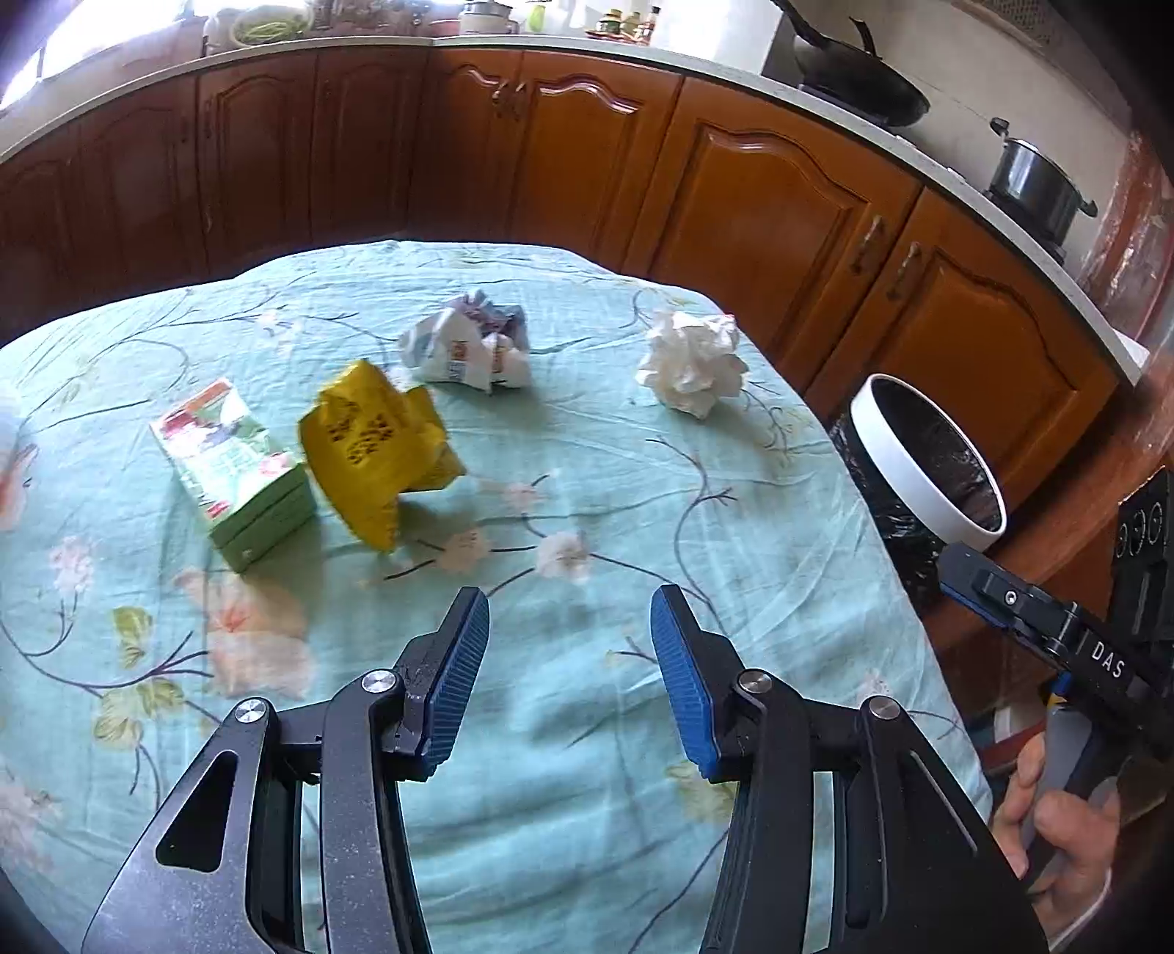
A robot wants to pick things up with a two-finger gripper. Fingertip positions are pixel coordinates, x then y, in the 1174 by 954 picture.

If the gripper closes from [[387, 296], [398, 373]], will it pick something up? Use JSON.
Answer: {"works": false, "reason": "slips"}

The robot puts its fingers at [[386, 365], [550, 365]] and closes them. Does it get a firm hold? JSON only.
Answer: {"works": false, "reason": "slips"}

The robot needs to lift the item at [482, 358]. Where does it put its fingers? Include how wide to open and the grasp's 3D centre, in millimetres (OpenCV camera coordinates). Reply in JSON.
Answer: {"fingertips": [[385, 346], [538, 335]], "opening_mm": 90, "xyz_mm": [-56, -80, 242]}

